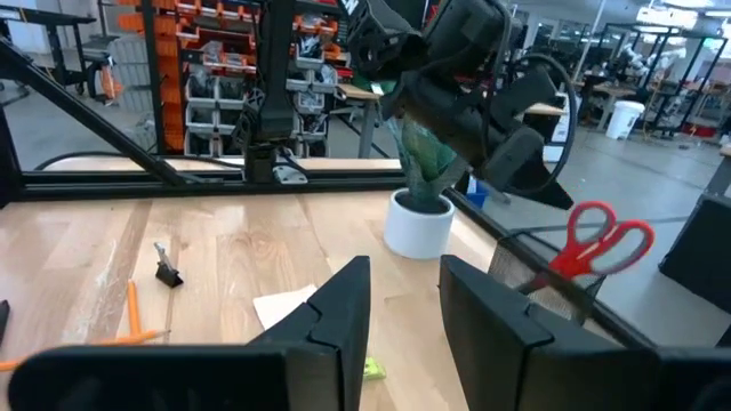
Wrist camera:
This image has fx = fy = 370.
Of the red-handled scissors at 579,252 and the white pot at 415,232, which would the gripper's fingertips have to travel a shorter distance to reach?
red-handled scissors
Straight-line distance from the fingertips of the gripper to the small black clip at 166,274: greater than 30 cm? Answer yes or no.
Yes.
